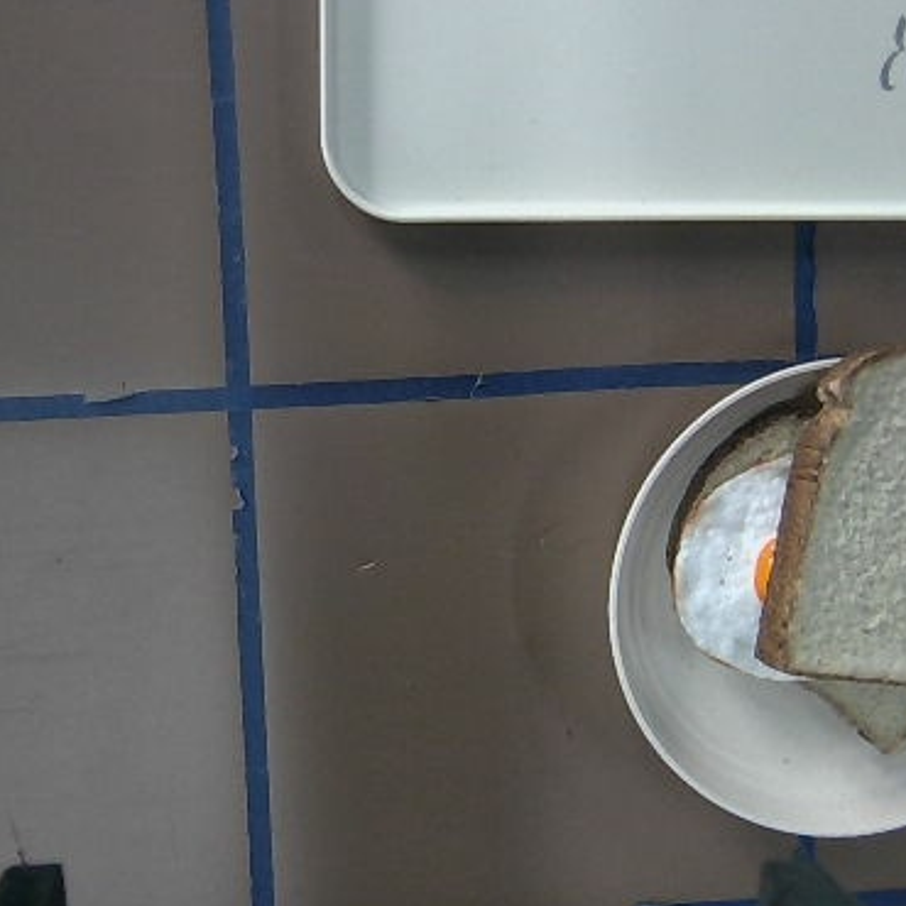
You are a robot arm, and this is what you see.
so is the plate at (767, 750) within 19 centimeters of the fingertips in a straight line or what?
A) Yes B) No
B
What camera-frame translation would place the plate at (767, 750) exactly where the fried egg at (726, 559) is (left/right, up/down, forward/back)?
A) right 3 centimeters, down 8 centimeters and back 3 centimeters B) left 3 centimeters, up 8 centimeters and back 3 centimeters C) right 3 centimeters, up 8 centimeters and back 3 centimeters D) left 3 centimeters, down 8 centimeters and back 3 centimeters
B
